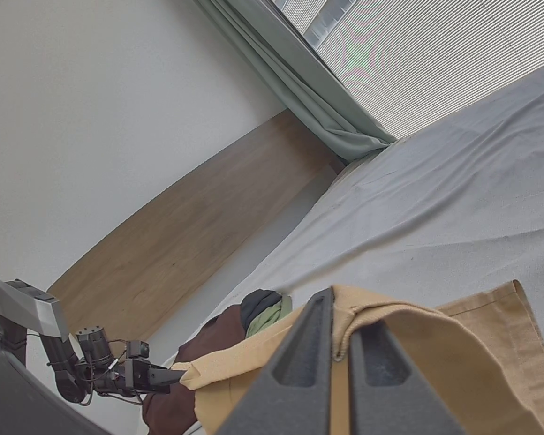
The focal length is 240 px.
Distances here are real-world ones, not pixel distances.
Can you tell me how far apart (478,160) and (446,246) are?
23.6 cm

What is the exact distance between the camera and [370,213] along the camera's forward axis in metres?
0.610

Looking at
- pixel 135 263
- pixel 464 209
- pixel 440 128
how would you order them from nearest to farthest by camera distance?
pixel 464 209 → pixel 440 128 → pixel 135 263

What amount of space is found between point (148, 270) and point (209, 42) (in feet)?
4.027

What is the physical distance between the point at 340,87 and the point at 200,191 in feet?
2.592

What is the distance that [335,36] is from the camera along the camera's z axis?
35.39 inches

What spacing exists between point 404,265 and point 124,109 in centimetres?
129.1

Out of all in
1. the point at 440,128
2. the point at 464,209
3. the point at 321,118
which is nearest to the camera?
the point at 464,209

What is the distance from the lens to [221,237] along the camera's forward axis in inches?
42.00

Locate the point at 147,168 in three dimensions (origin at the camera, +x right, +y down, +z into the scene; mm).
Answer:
(-563, -194, 1057)

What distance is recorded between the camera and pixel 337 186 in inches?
43.78

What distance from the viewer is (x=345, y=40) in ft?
2.879

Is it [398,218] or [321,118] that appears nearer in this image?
[398,218]

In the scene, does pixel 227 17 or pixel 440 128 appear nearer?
pixel 440 128

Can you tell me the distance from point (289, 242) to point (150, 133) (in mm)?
799

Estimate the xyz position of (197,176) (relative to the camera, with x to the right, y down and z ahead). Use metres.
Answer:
(-0.336, -0.172, 1.090)

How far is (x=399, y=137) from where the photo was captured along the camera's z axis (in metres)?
1.018

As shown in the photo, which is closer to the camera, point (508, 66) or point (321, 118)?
point (508, 66)

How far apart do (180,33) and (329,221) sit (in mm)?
1343

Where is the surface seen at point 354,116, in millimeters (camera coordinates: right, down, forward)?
(382, -476, 1041)

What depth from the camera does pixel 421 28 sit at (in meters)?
0.616

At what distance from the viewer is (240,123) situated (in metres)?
1.213

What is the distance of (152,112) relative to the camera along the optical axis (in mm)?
1089
